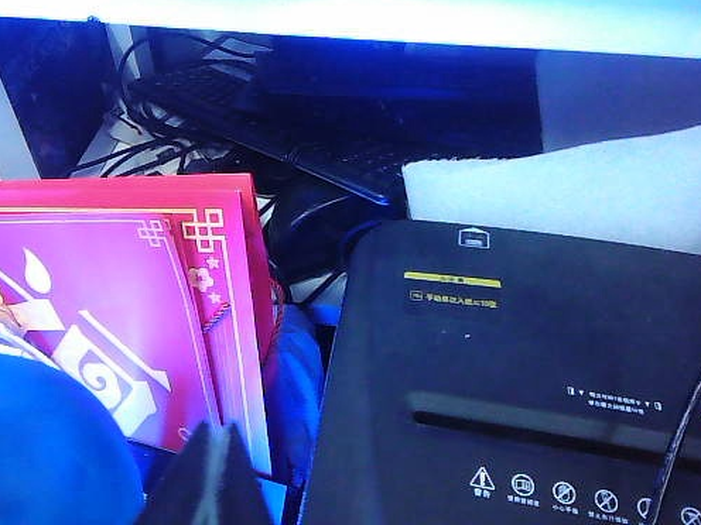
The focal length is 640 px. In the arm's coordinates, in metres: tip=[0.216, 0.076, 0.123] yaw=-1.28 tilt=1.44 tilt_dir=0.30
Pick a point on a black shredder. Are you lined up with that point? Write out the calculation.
Black shredder: pixel (523, 383)
Where the gripper would land if it went straight down: below the image
Error right in the image ≈ 0.149 m
Error up in the image ≈ 0.194 m
Image right, in the arm's axes = (cos(yaw), sin(yaw)) = (cos(-1.28), sin(-1.28)) = (0.287, -0.958)
Image up, in the arm's axes = (-sin(yaw), cos(yaw)) = (0.958, 0.287)
Move = error right * image right + error up * image up = 0.149 * (0.287, -0.958) + 0.194 * (0.958, 0.287) = (0.229, -0.087) m
Goal = tip + move = (0.216, 0.076) + (0.229, -0.087) = (0.445, -0.011) m
Distance to move = sqrt(0.229^2 + (-0.087)^2) = 0.245 m
Lined up (within 0.02 m)? 0.245 >= 0.02, so no
